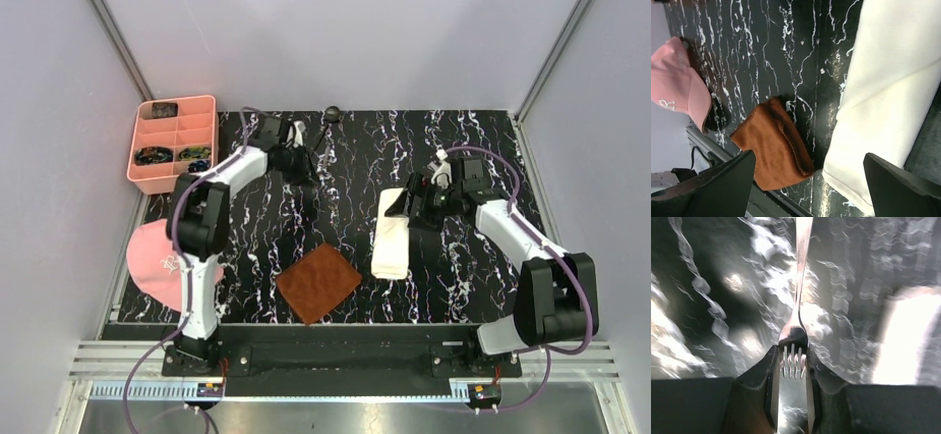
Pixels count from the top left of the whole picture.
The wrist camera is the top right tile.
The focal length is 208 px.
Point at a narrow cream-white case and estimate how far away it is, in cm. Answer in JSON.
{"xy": [892, 90], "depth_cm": 18.5}
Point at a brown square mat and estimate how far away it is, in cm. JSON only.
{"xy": [773, 148], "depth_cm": 35.6}
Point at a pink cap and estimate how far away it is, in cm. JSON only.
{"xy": [670, 85], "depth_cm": 51.8}
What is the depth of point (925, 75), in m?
0.165
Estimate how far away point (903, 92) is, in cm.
17.9
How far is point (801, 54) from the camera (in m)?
0.279
